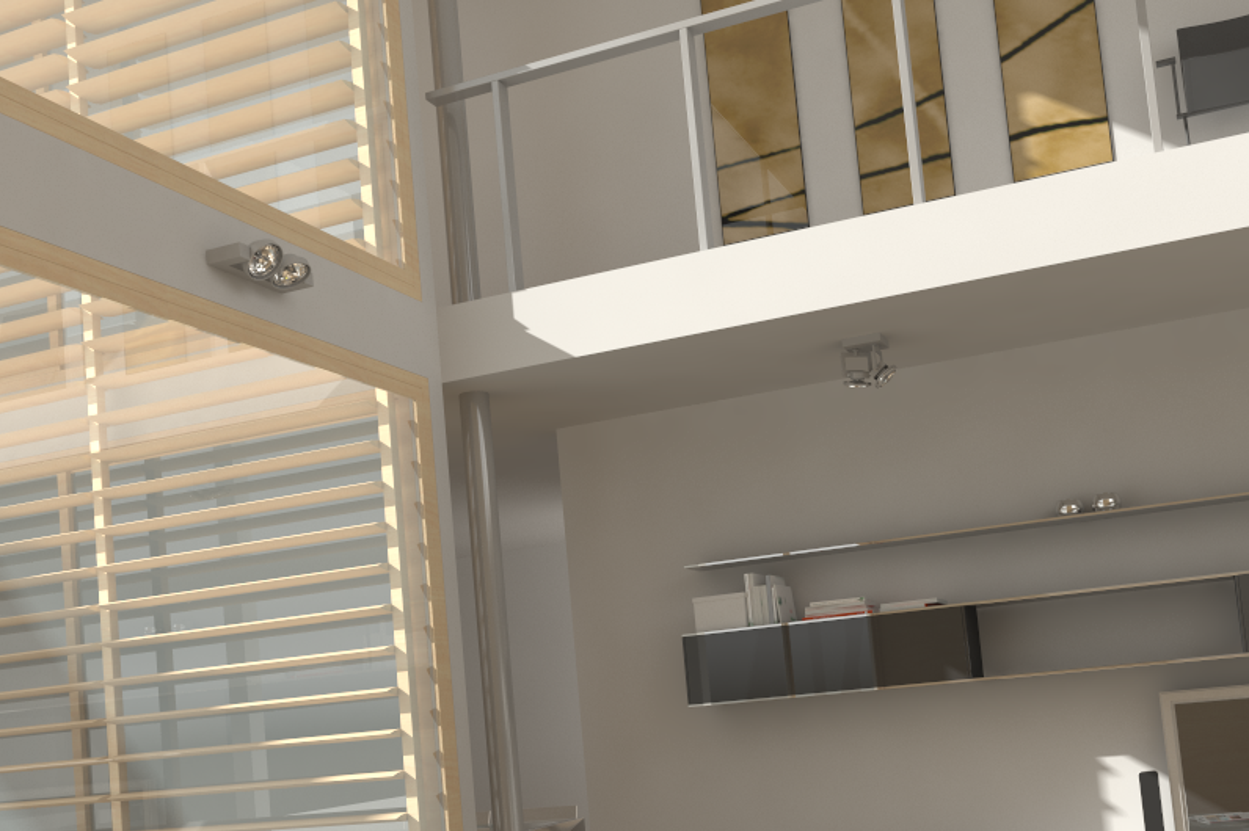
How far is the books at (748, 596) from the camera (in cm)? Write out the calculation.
Edge pixels: (747, 572), (747, 626)
True span ≈ 23.0 cm
Span in pixels = 626 - 572 = 54 px
Focal length ≈ 1390 px
Distance = focal length × true span / span in pixels = 1390 × 23.0 / 54 = 592.0 cm
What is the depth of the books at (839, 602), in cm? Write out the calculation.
Edge pixels: (808, 604), (869, 602)
True span ≈ 25.5 cm
Span in pixels = √((869 - 808)² + (604 - 602)²) = 61 px
Distance = focal length × true span / span in pixels = 1390 × 25.5 / 61 = 581.1 cm
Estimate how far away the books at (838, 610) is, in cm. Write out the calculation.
Edge pixels: (804, 611), (873, 609)
True span ≈ 28.7 cm
Span in pixels = √((873 - 804)² + (611 - 609)²) = 69 px
Distance = focal length × true span / span in pixels = 1390 × 28.7 / 69 = 578.2 cm
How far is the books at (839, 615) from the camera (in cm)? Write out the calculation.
Edge pixels: (803, 617), (873, 611)
True span ≈ 29.3 cm
Span in pixels = √((873 - 803)² + (617 - 611)²) = 70 px
Distance = focal length × true span / span in pixels = 1390 × 29.3 / 70 = 581.8 cm
